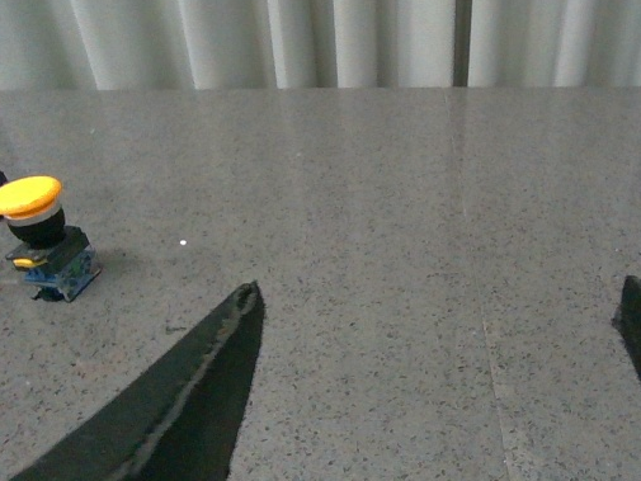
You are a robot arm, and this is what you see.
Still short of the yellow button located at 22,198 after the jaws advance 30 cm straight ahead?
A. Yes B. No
B
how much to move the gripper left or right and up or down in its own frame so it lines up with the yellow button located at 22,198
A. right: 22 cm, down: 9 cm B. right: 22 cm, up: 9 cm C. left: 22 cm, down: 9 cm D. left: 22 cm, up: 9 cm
C
